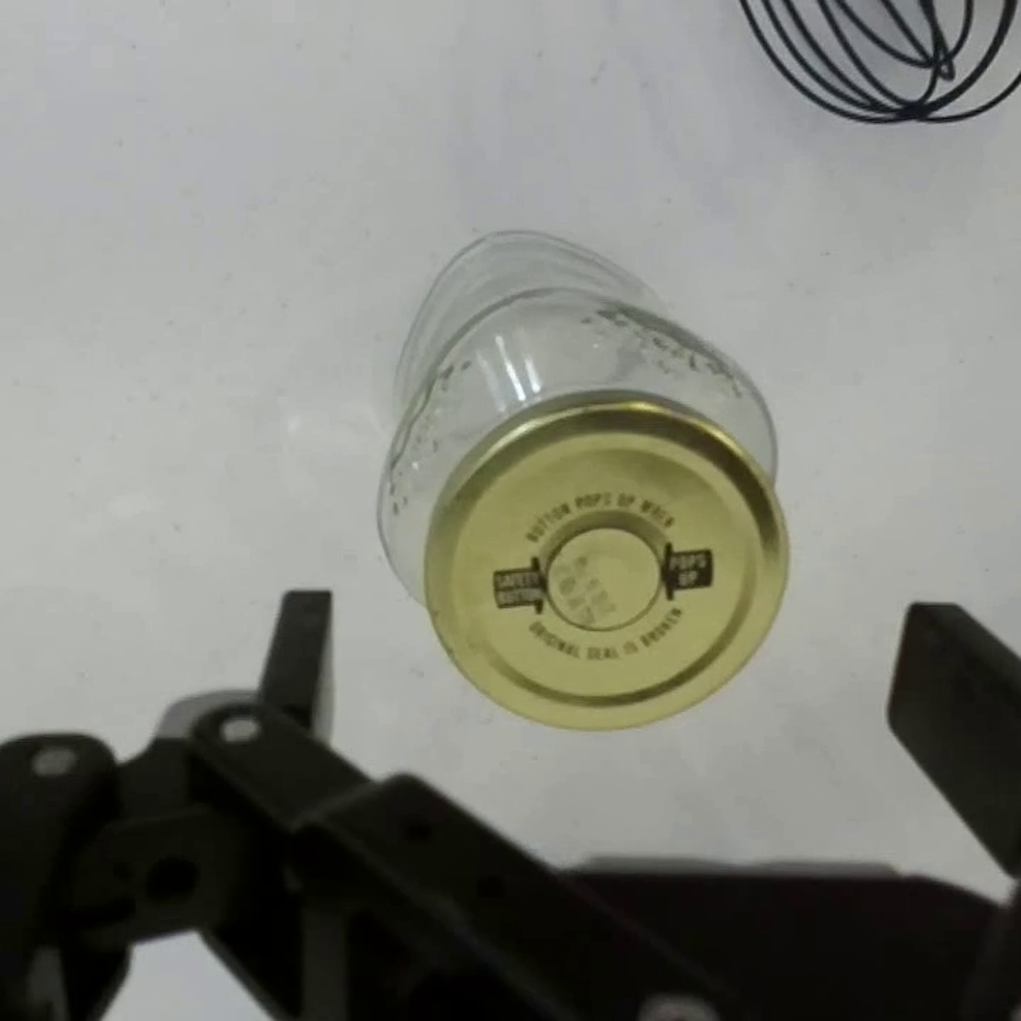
How broad is the round gold metal lid? Tell me briefly. Around 63 mm, I'd say.
Depth estimate for the round gold metal lid, please. Tell me briefly. 176 mm.
